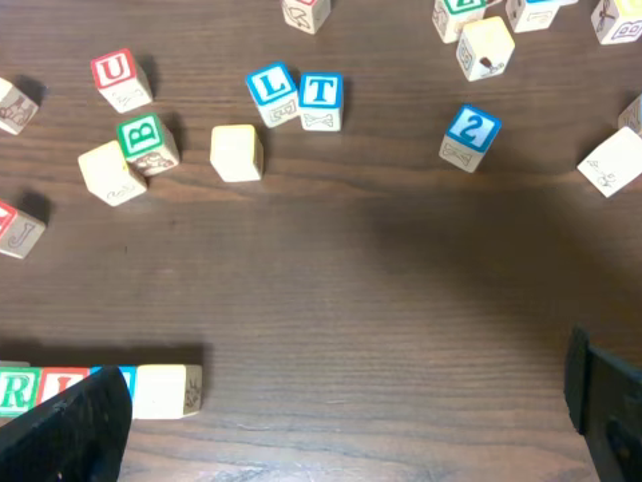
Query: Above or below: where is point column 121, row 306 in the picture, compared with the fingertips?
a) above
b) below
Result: a)
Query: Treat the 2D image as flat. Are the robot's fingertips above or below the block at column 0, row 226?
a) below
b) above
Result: a)
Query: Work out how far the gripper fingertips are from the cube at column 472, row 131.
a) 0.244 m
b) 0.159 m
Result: a)
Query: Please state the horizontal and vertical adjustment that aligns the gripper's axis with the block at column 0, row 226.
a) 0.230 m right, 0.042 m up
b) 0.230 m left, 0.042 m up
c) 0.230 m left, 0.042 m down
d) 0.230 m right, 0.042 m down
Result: c)
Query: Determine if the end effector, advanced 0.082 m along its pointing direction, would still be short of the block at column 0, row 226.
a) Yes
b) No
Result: a)
